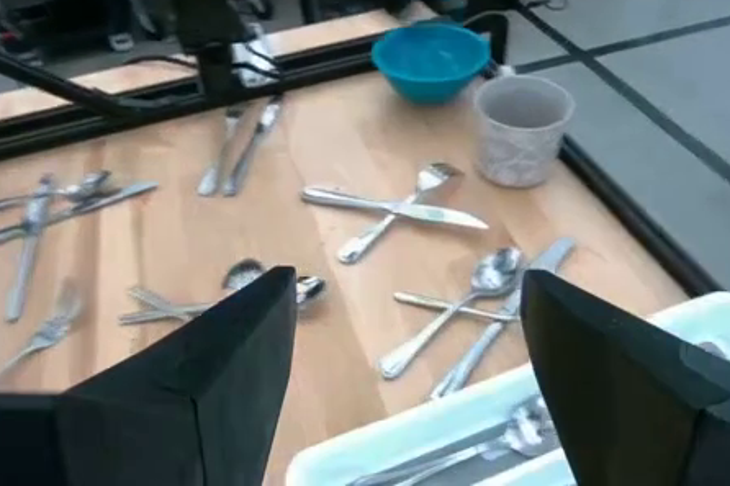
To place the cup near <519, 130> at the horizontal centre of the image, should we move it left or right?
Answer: left
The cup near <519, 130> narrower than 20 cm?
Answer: Yes.
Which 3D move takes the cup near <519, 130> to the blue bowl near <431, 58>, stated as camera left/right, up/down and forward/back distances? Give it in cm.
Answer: 6.1 to the left, 13.0 up, 22.0 forward
